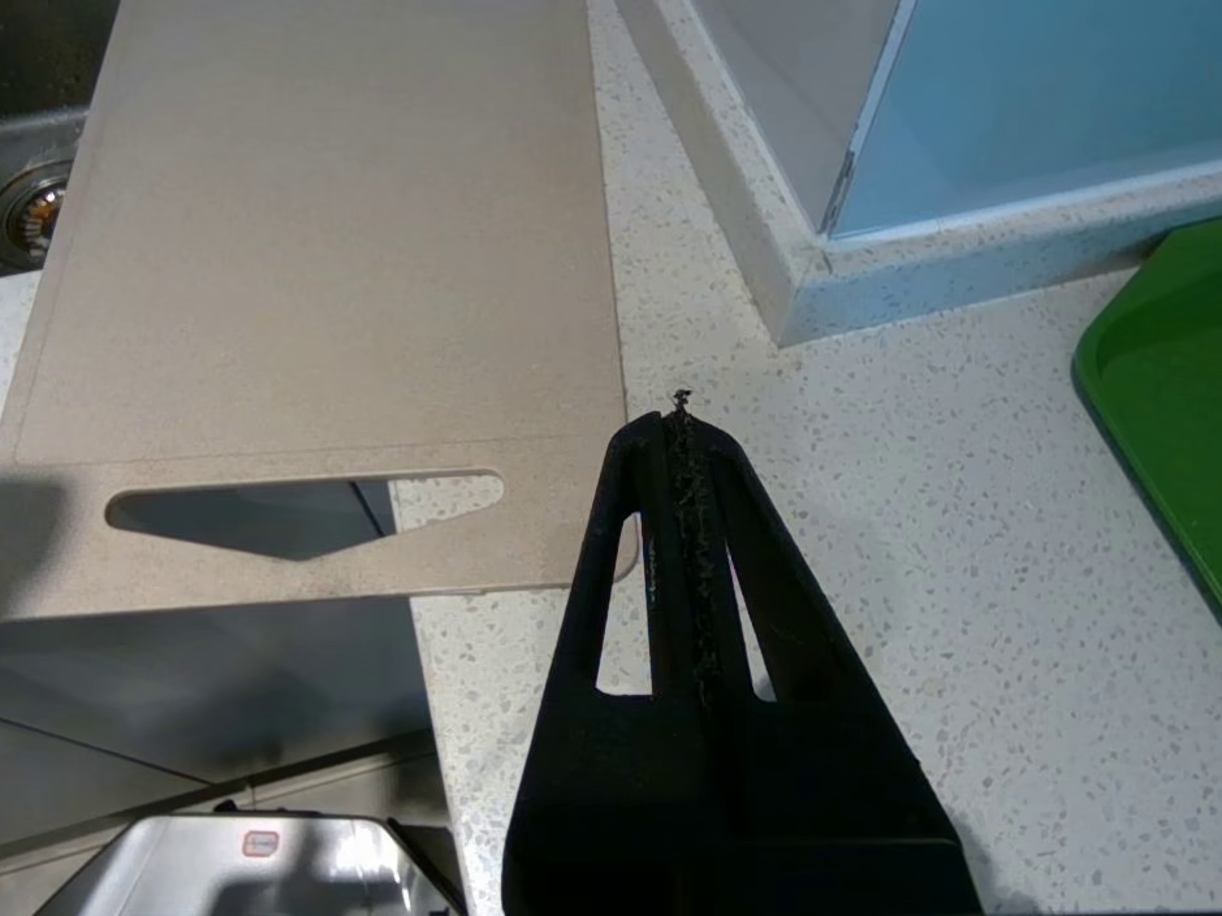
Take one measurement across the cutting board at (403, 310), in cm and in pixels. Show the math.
Physical size ≈ 25.6 cm
Edges: (33, 310), (613, 310)
Size in pixels = 613 - 33 = 580 px
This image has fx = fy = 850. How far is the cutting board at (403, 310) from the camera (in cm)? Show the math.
Depth = focal length * physical size / size in pixels = 850 * 25.6 / 580 = 37.5 cm
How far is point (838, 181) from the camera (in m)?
0.306
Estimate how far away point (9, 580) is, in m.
0.312
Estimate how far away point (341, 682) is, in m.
0.775
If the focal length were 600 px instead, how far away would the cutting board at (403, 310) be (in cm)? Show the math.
Depth = focal length * physical size / size in pixels = 600 * 25.6 / 580 = 26.5 cm
